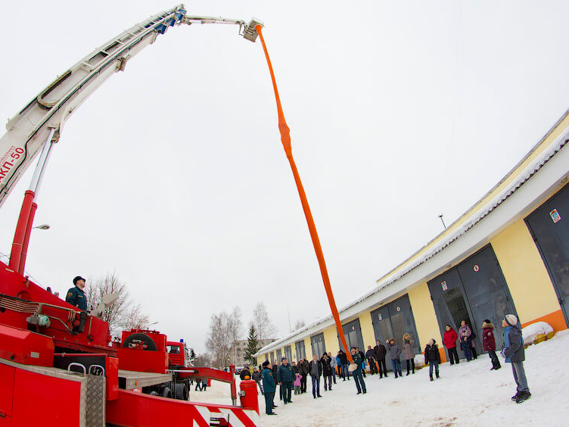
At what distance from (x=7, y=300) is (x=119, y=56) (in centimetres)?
631

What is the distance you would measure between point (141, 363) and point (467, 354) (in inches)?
432

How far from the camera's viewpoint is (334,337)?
80.7ft

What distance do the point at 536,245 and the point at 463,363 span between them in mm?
4956

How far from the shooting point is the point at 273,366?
638 inches

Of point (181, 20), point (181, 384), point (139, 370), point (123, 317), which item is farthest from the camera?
point (123, 317)

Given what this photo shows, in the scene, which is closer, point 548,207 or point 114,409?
point 114,409

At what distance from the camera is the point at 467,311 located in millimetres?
12671

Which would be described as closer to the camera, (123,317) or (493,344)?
(493,344)

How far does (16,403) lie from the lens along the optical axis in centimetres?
275

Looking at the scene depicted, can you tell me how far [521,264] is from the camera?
34.8 ft

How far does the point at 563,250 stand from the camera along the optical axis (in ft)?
30.7

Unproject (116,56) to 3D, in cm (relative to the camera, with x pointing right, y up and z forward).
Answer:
(-410, 383, 784)

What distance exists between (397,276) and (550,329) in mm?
6337

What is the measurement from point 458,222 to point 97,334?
2091 centimetres

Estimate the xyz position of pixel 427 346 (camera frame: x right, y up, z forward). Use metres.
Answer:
(4.71, -4.39, 11.16)

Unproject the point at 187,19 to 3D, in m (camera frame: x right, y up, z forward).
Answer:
(-3.17, 6.28, 10.54)

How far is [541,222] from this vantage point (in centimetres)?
990

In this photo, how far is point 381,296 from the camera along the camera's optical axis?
56.7 ft

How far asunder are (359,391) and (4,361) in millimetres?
11160

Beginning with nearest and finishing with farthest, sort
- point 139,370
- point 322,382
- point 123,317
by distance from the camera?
point 139,370
point 322,382
point 123,317

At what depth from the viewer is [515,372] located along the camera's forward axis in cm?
629

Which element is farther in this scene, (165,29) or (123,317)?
(123,317)
